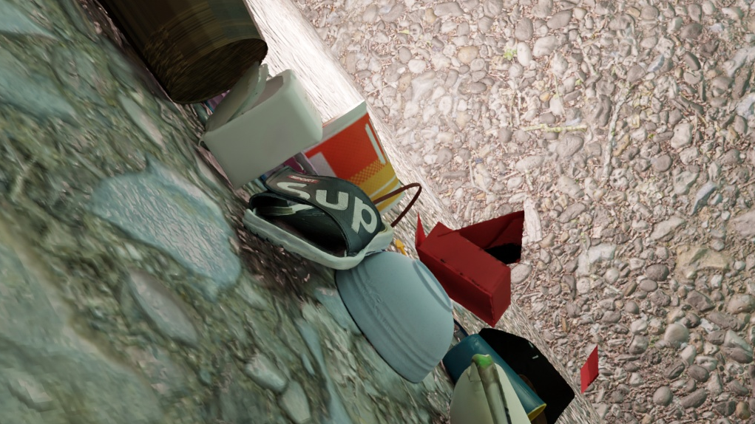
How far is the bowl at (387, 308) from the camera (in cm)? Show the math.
Opposite edges: (337, 270), (421, 381)
Physical size across the view: about 14.6 cm
Size in the image = sqrt((421 - 337)^2 + (381 - 270)^2) = 139 px
Focal length: about 680 px
Distance = focal length * physical size / size in the image = 680 * 14.6 / 139 = 71.4 cm
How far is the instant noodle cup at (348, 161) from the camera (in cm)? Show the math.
Opposite edges: (329, 121), (383, 214)
Physical size across the view: about 13.0 cm
Size in the image = sqrt((383 - 329)^2 + (214 - 121)^2) = 108 px
Distance = focal length * physical size / size in the image = 680 * 13.0 / 108 = 81.9 cm
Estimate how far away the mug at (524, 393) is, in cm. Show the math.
Opposite edges: (457, 343), (531, 420)
Physical size across the view: about 13.2 cm
Size in the image = sqrt((531 - 457)^2 + (420 - 343)^2) = 107 px
Distance = focal length * physical size / size in the image = 680 * 13.2 / 107 = 83.9 cm
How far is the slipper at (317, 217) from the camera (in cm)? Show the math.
Opposite edges: (255, 194), (387, 247)
Physical size across the view: about 13.0 cm
Size in the image = sqrt((387 - 255)^2 + (247 - 194)^2) = 142 px
Distance = focal length * physical size / size in the image = 680 * 13.0 / 142 = 62.3 cm
